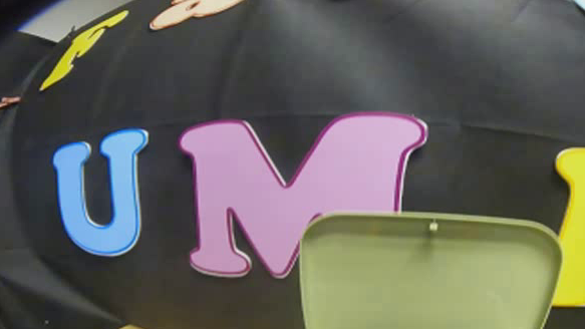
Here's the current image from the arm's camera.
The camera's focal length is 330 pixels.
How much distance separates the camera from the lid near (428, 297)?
Roughly 202 mm.
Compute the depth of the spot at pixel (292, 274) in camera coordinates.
Roughly 460 mm.
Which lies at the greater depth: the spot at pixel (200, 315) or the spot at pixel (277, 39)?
The spot at pixel (200, 315).
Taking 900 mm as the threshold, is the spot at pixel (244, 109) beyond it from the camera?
No.
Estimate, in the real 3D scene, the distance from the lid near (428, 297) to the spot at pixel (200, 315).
Roughly 536 mm.
